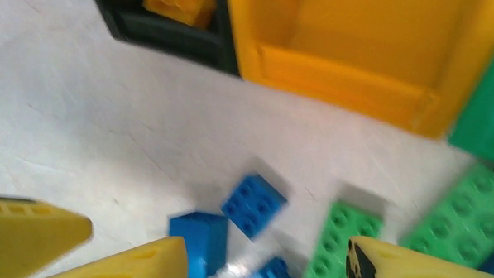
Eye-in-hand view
Operator: Reading the photo left to right like a line of English text, do you come to the small green brick at x=477, y=214 before or after the photo's centre?
Robot: after
Operator: Which way, left or right in the camera's view, would the blue lego at x=254, y=202 move if kicked on the side turned away from the small green brick at x=477, y=214?
Robot: right
